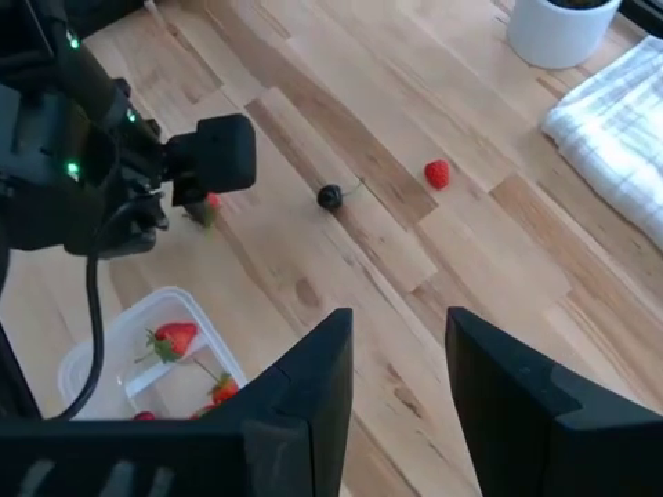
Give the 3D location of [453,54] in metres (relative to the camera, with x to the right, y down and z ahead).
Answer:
(0.139, -0.220, 0.501)

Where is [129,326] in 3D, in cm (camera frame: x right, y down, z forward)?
(-16.8, 6.5, 38.6)

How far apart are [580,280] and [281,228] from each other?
0.29 meters

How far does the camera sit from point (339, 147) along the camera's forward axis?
1.561 ft

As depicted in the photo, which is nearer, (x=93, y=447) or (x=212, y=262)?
(x=93, y=447)

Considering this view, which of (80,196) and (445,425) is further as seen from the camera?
(445,425)

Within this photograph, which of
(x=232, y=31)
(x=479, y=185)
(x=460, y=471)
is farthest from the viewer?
(x=232, y=31)

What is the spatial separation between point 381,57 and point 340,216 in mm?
204

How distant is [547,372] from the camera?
7.0cm

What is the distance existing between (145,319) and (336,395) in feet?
1.17

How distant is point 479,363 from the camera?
3.19 inches

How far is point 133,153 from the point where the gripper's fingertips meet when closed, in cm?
27.0

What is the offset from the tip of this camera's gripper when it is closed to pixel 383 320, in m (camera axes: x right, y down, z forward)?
(0.029, 0.046, 0.296)

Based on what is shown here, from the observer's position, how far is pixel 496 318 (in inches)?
15.35

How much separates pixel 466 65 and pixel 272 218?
10.82 inches

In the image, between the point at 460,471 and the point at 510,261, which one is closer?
the point at 460,471

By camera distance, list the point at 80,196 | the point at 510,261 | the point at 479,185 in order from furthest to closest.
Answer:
1. the point at 479,185
2. the point at 510,261
3. the point at 80,196

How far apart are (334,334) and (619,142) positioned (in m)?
0.43

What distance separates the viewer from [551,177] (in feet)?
1.41

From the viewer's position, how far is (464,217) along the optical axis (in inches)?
16.85

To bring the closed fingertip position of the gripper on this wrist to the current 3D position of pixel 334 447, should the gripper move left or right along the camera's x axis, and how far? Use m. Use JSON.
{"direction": "left", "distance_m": 0.018}

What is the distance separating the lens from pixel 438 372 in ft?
1.25

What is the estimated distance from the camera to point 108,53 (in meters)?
0.57

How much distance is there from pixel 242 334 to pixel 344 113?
0.26 m

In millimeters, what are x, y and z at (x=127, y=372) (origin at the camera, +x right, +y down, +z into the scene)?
(-182, 111, 416)

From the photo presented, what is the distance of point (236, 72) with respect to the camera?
20.92 inches

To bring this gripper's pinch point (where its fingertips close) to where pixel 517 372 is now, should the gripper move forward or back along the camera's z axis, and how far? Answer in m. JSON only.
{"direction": "back", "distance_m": 0.037}
